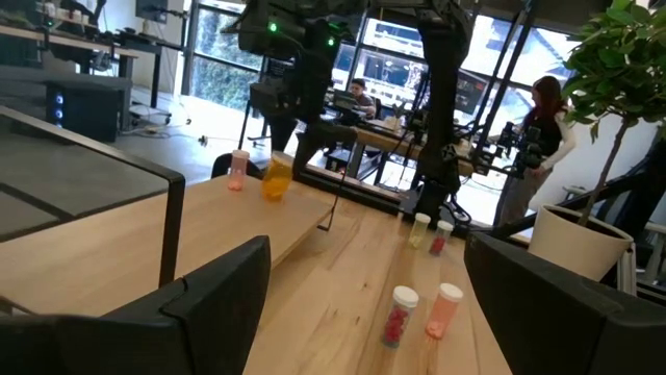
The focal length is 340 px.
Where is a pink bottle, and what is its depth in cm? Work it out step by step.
Location: (450, 296)
Edge pixels: (429, 335), (454, 285)
Span in pixels = √((454 - 429)² + (335 - 285)²) = 56 px
Physical span ≈ 6.6 cm
Depth = focal length · physical span / span in pixels = 340 · 6.6 / 56 = 40.1 cm
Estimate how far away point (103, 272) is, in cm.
29.1
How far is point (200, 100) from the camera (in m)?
4.04
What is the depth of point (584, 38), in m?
0.51
